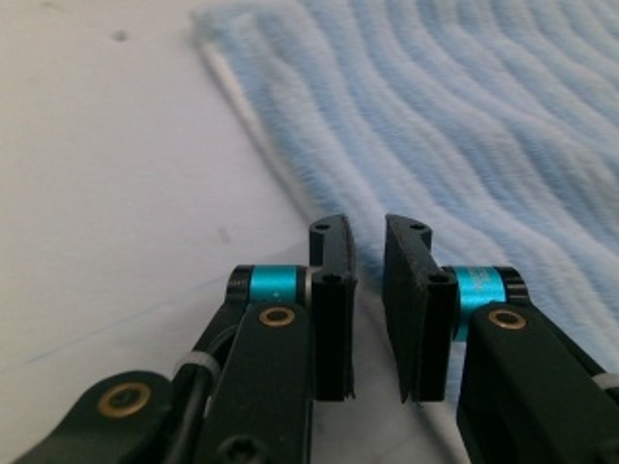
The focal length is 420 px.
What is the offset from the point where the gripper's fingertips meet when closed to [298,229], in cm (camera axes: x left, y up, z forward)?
(1.7, 0.8, 1.5)

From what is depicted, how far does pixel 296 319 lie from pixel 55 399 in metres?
0.067

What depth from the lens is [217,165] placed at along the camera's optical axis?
13.9 centimetres

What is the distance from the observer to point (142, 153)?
0.455 feet

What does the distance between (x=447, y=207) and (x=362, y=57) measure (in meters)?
0.082

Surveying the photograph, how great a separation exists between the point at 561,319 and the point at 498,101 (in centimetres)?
9.7

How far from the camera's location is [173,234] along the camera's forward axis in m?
0.123

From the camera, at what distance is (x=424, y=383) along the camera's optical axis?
0.075 m

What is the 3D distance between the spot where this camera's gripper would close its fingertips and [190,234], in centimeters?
5.0

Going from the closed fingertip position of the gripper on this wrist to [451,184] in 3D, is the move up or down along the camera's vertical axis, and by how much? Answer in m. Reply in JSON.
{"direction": "up", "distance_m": 0.024}

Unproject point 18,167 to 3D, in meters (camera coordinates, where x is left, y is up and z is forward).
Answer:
(0.089, 0.020, 0.131)

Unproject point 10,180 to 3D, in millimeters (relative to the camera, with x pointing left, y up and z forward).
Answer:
(90, 15, 128)

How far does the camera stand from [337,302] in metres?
0.074

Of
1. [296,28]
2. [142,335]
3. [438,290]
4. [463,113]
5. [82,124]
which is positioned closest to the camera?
[438,290]

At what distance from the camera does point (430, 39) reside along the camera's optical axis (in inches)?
7.56

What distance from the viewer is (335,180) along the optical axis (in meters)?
0.140

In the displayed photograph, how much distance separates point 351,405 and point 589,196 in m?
0.116

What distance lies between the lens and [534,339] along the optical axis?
0.204 feet

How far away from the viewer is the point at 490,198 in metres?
0.143

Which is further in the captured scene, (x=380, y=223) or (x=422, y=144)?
(x=422, y=144)

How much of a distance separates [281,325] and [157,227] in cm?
7.2

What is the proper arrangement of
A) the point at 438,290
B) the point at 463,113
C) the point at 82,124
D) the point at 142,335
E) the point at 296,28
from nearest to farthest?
1. the point at 438,290
2. the point at 142,335
3. the point at 82,124
4. the point at 463,113
5. the point at 296,28

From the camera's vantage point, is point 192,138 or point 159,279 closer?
point 159,279

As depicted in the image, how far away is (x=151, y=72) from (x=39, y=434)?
12.5 cm

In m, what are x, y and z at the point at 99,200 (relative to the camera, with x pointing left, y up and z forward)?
(0.063, 0.010, 0.127)

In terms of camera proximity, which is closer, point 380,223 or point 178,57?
point 380,223

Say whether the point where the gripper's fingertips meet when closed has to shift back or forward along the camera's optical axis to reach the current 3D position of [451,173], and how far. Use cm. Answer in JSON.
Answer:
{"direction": "forward", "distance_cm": 3.4}
